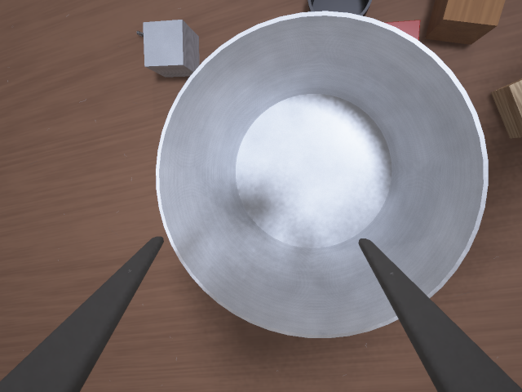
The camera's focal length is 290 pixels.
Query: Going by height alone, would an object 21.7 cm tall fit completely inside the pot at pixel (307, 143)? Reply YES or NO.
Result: NO
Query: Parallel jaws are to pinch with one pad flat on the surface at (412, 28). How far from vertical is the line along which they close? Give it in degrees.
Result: 0°
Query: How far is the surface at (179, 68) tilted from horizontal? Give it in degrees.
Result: 89°
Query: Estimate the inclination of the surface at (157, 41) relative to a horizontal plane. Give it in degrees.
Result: 0°
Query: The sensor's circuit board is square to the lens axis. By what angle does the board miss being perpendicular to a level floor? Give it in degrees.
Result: 77°
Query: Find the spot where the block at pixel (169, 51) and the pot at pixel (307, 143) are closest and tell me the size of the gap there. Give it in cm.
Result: 6.9 cm
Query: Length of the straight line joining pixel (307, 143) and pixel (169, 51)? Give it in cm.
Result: 16.0 cm
